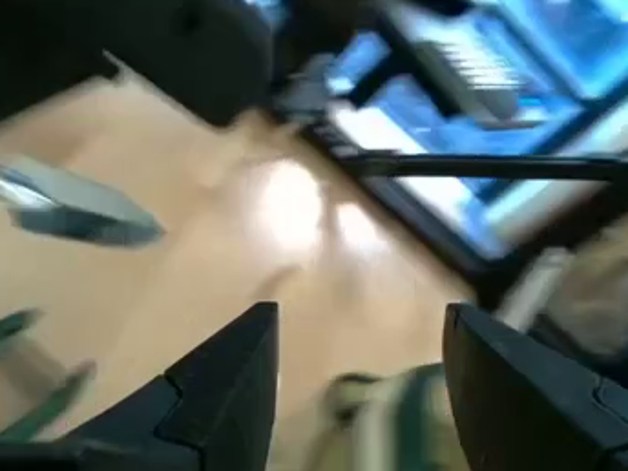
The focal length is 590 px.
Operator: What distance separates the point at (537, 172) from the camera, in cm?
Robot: 62.5cm.
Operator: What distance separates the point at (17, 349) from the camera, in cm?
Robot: 29.0cm.
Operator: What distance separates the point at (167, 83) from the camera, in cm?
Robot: 11.9cm.
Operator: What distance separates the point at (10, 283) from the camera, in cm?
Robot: 31.0cm.
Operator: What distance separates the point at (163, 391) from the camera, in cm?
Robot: 7.0cm.
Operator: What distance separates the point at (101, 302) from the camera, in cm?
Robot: 34.3cm.
